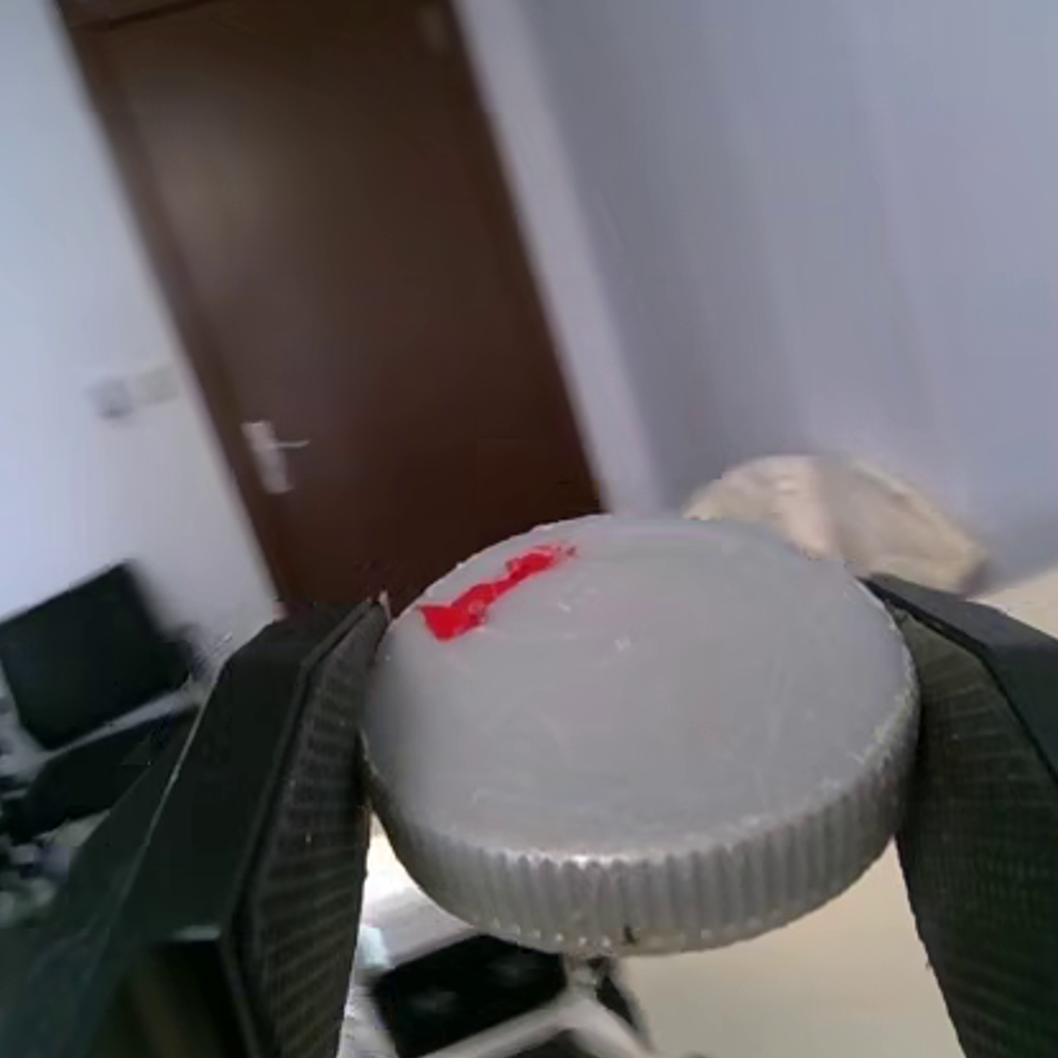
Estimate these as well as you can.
1. Tell me the width of the grey lid in the real world. Use inches. Just the number.
1.8
2. What's the camera's distance to the grey lid? Use inches. Just the number.
3.2
